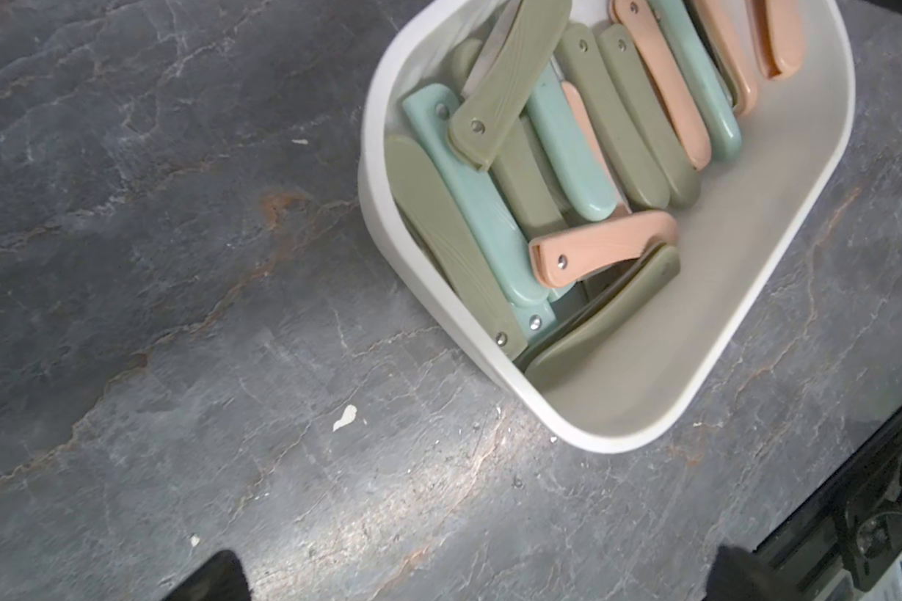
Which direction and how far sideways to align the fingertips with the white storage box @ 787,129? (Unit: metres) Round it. 0.17 m right.
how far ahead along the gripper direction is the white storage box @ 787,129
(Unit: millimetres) Around 218 mm.
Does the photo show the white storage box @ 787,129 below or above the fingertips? Above.
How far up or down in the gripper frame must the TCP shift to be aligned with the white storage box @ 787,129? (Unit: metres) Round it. 0.04 m up.
